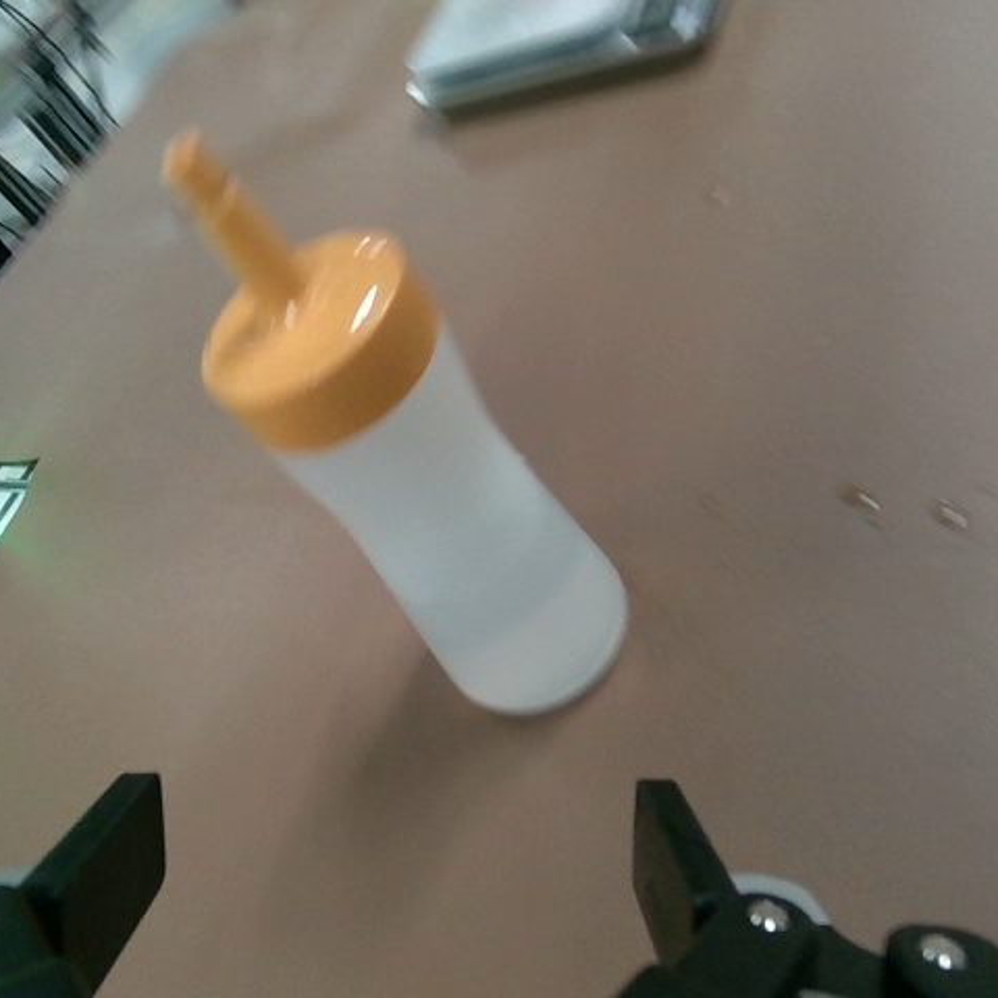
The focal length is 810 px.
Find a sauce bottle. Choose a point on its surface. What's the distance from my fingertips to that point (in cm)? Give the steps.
Where the fingertips would meet: pixel (405, 795), depth ≈ 16.4 cm
Sauce bottle: pixel (475, 522), depth ≈ 18.5 cm
Ahead = object depth - fingertip depth = 18.5 - 16.4 = 2.1 cm
Right of the fingertips ≈ 1.5 cm
Down from the fingertips ≈ -5.5 cm
Straight-line distance = √(ahead² + right² + down²) = √(2.1² + 1.5² + (-5.5)²) = 6.1 cm
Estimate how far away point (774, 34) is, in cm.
44.7
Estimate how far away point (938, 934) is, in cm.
9.7
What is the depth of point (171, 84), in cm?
87.0
